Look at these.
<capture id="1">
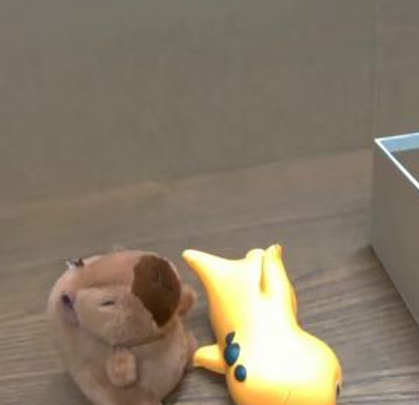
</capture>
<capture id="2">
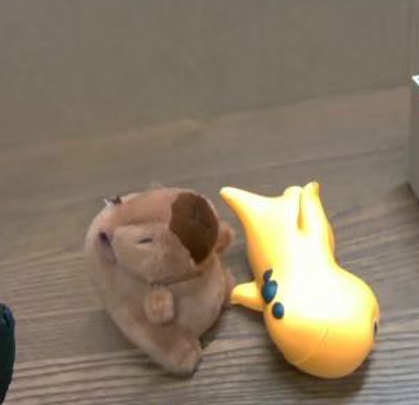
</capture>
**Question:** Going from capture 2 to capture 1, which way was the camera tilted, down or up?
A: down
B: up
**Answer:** B

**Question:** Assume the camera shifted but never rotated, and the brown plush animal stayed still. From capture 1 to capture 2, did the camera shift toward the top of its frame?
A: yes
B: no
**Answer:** B

